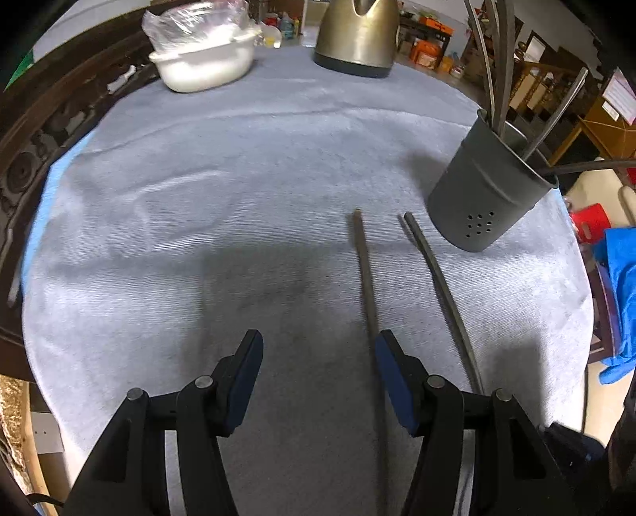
Of the point at column 369, row 378 and the point at column 142, row 161, which one is farther from the camera? Tell me briefly.
the point at column 142, row 161
Is the point at column 375, row 81 in front of the point at column 162, row 235, as seen from the camera? Yes or no?
No
Estimate depth: the point at column 197, row 200. Report lengths in centimetres. Tell me briefly.
Approximately 17.4 cm.
Calculate the distance from the point at column 223, row 131 to the point at column 369, row 378. Report lengths in centimetres. Tell me briefly.
It's about 26.4 cm.
Say the depth of the point at column 223, row 131. Report lengths in centimetres. Tell me briefly.
Around 21.6 cm.
